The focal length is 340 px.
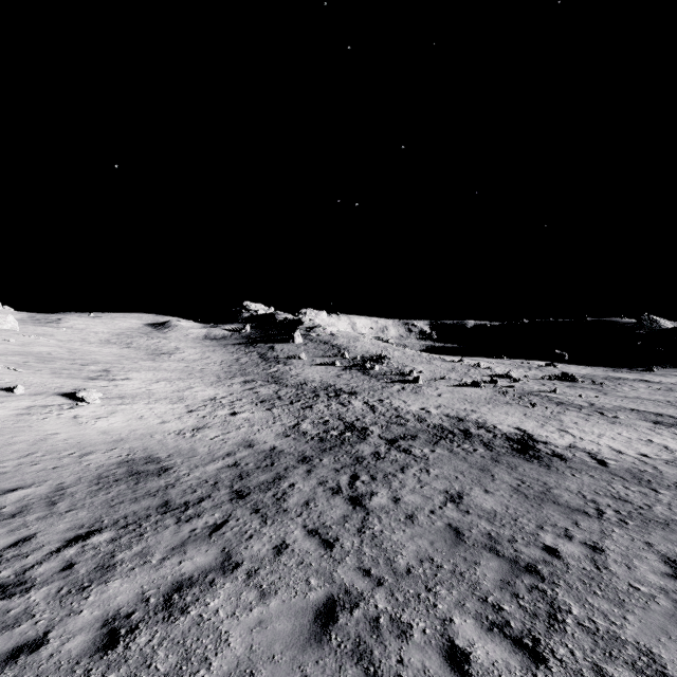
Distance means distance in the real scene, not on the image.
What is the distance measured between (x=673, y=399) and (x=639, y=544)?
46232 mm

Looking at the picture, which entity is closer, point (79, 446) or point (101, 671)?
point (101, 671)

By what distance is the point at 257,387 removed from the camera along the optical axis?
37.7 metres

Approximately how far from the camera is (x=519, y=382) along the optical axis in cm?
5025

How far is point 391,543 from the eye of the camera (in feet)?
25.1

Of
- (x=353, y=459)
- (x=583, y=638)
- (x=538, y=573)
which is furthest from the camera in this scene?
(x=353, y=459)

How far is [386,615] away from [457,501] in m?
5.55

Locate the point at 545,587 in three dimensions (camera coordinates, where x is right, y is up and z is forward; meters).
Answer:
(3.67, -4.42, 6.01)

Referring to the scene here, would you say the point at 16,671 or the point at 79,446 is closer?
the point at 16,671

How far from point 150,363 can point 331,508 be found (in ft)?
164

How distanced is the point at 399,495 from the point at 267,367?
4783 centimetres

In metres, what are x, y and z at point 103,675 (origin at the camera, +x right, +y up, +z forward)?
(-2.93, -4.19, 4.21)

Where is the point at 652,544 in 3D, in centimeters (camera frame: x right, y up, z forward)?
(704, -462, 760)

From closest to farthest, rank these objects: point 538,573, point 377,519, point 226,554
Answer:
point 538,573 → point 226,554 → point 377,519

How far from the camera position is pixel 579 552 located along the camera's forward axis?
23.6 feet

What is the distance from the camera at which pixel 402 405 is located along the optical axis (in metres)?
29.9

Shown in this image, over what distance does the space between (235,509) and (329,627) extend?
212 inches

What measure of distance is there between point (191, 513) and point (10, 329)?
221 feet

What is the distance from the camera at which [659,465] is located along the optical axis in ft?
47.2

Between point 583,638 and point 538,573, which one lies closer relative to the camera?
point 583,638

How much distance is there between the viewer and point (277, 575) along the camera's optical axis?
20.9ft

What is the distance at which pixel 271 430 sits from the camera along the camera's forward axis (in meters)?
20.9

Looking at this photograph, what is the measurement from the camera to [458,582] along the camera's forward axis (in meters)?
6.17
